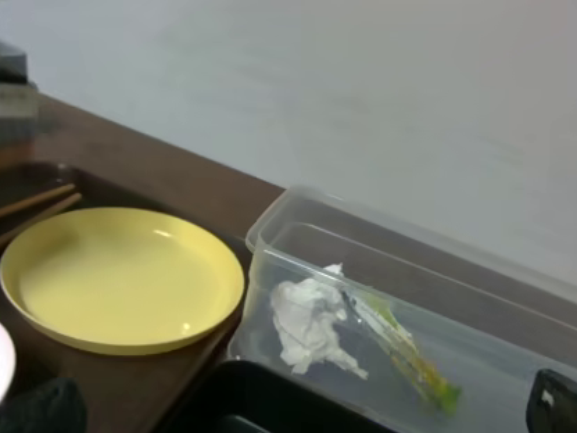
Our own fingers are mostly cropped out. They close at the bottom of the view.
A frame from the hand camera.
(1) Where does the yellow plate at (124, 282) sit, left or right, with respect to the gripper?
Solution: left
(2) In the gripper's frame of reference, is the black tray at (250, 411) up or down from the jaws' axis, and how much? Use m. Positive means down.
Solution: 0.144
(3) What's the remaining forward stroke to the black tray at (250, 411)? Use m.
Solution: 0.147
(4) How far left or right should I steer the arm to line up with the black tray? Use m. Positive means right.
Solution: -0.031
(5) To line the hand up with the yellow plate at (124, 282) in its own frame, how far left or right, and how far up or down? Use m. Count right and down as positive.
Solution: (-0.144, 0.108)
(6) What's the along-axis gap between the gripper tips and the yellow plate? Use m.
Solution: 0.251
